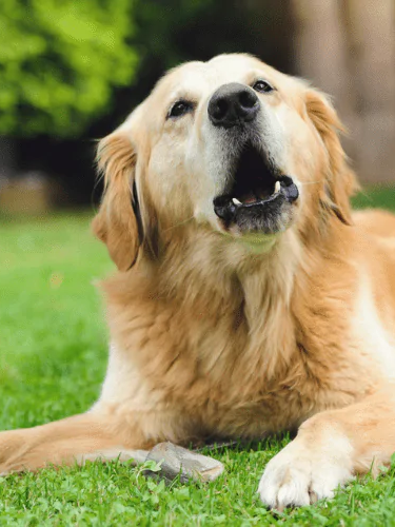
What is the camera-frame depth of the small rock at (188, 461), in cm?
261.1
